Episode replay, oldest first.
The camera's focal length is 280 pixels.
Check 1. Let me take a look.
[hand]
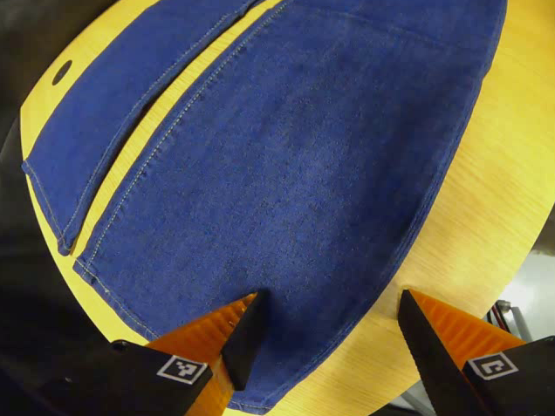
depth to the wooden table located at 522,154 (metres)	0.133
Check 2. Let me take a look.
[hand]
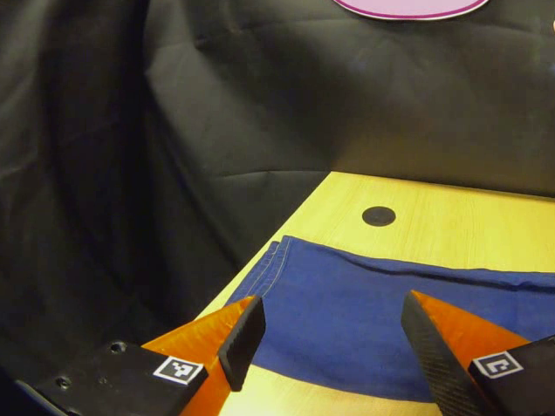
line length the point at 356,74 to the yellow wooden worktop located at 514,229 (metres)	0.375
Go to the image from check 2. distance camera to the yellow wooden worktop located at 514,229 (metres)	0.303
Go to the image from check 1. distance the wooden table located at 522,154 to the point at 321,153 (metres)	0.143
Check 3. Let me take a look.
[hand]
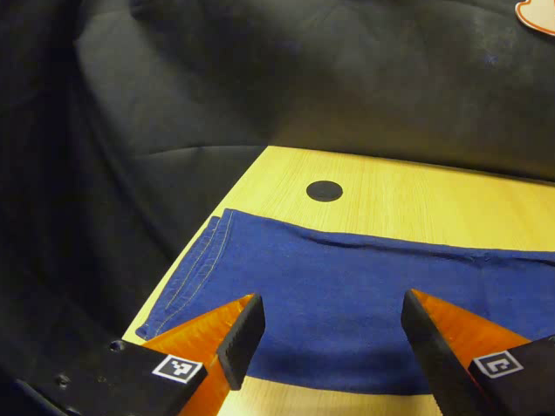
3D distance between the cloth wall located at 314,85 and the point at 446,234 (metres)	0.317
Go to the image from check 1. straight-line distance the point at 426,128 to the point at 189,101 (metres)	0.186
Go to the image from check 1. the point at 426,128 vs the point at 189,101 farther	point at 189,101
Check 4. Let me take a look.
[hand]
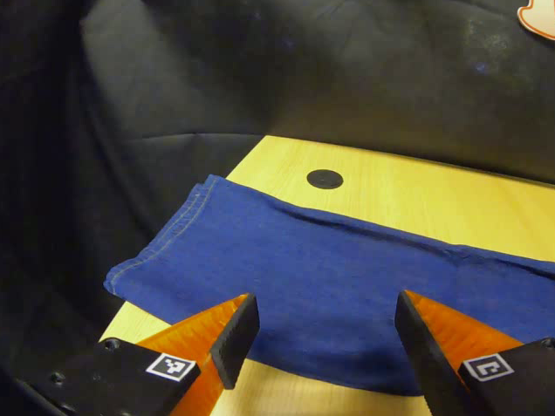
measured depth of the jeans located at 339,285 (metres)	0.233
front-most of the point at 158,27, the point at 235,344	point at 235,344
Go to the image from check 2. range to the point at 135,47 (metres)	0.518
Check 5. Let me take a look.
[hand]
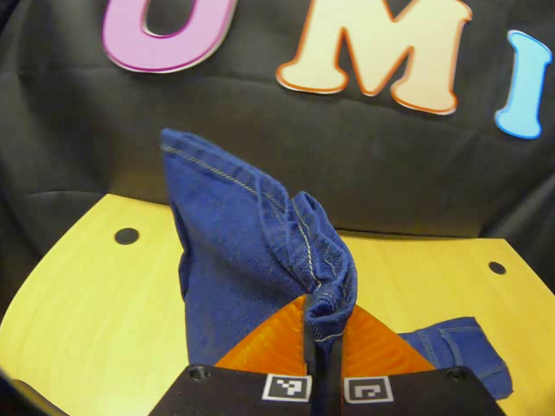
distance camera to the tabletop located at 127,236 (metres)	0.498
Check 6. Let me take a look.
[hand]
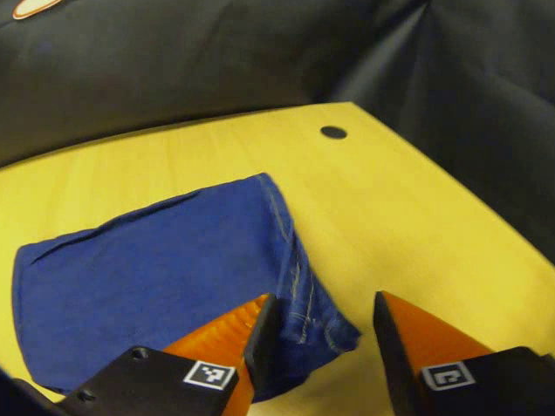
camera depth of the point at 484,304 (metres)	0.222
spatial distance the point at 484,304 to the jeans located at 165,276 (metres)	0.319
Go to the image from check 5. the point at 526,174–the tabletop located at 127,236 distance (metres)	0.877
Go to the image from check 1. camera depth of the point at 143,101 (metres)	0.228
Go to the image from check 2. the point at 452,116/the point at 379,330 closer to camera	point at 379,330
